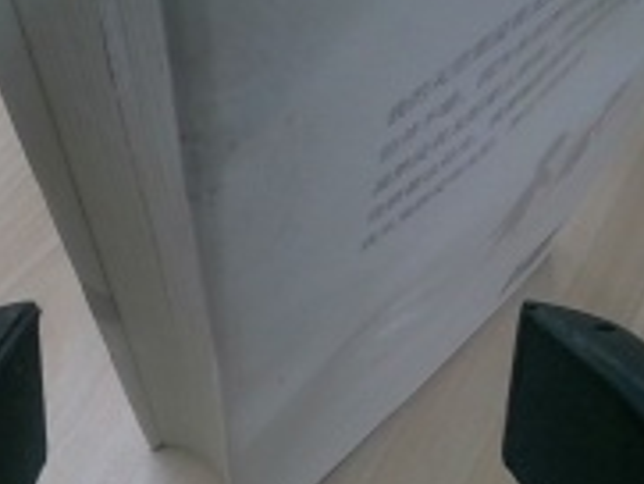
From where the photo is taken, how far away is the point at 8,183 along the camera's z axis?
0.907 ft

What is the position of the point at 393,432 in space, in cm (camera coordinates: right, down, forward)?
(2.1, 5.9, 24.2)

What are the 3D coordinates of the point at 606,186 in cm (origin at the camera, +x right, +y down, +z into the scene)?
(10.0, -1.9, 29.8)

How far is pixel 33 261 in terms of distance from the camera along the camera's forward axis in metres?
0.261

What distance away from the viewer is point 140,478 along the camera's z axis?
8.85 inches

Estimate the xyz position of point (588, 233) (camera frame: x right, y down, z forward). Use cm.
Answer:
(9.1, -0.2, 28.7)

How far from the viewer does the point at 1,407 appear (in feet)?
0.276

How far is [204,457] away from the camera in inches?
9.07

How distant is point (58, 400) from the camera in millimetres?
236

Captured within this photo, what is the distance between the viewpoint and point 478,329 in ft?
0.865

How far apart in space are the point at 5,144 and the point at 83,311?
8.0cm

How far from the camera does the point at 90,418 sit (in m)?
0.233

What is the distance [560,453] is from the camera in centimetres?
8.2

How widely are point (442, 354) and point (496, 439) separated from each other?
0.100 ft
